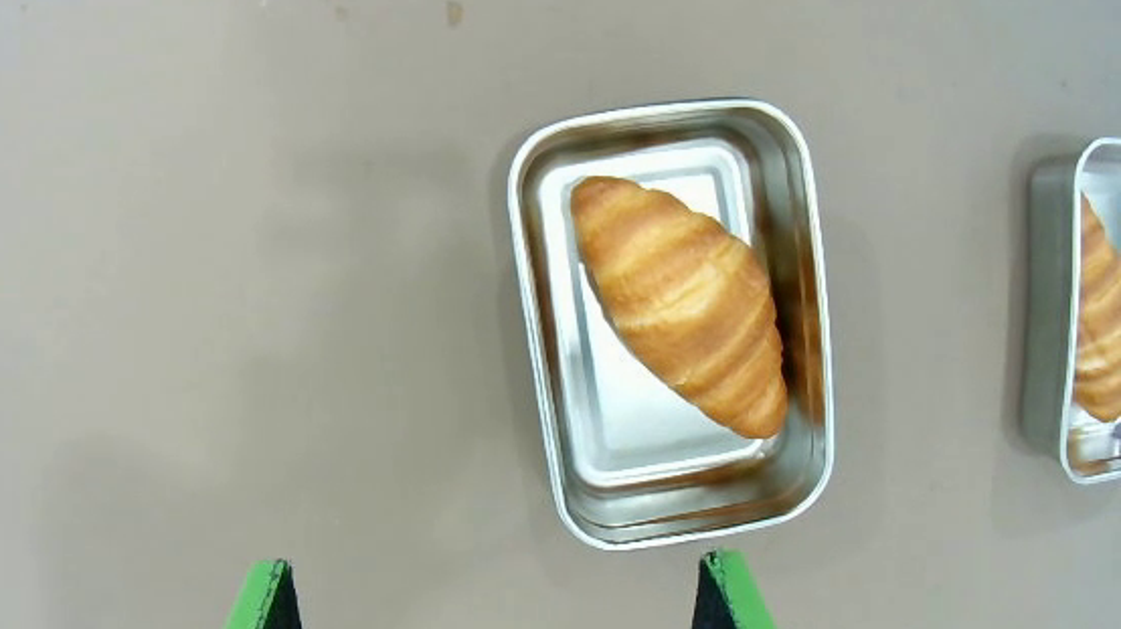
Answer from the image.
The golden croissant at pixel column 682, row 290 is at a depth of 29.3 cm.
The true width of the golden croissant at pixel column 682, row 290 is 6.7 cm.
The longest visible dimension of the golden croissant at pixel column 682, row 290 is 11.8 cm.
